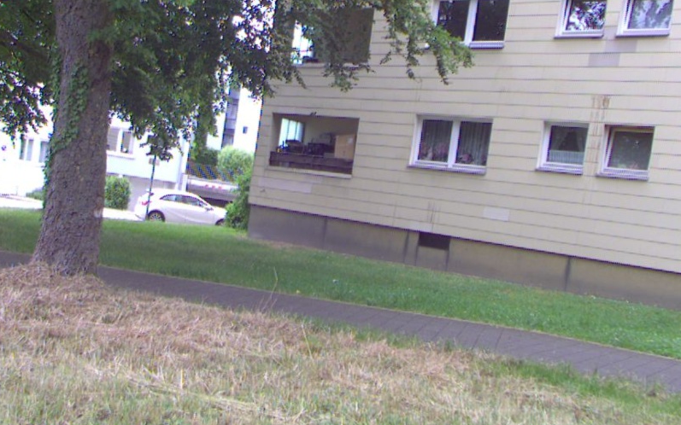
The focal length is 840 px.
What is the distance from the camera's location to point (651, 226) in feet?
53.6

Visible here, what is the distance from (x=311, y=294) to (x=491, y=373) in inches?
192

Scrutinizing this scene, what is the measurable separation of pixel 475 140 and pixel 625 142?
3369 millimetres

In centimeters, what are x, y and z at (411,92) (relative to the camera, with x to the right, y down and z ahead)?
(159, -267, 1974)

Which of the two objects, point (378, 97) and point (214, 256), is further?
point (378, 97)

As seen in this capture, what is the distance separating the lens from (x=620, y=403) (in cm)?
666

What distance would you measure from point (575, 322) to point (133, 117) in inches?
418

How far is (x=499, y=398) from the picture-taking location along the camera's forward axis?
19.7 ft

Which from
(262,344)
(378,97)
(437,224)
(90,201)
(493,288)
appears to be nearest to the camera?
(262,344)

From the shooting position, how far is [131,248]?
15658 millimetres

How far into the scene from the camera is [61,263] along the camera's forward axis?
7.65 meters

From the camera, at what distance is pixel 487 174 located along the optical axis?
1845 cm

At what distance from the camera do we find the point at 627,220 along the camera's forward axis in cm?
1661

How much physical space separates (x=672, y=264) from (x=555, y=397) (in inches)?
424

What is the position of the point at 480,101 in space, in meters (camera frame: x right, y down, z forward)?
(2.98, -2.32, 18.68)

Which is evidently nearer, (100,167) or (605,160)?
(100,167)

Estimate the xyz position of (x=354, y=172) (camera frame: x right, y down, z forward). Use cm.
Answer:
(28, -92, 2053)

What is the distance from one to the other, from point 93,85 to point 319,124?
1593 centimetres

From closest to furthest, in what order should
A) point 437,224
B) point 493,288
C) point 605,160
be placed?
1. point 493,288
2. point 605,160
3. point 437,224

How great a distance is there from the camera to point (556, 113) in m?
17.6

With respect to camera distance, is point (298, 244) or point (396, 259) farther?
point (298, 244)

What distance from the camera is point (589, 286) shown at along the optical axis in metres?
17.0

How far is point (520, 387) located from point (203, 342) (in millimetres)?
2377
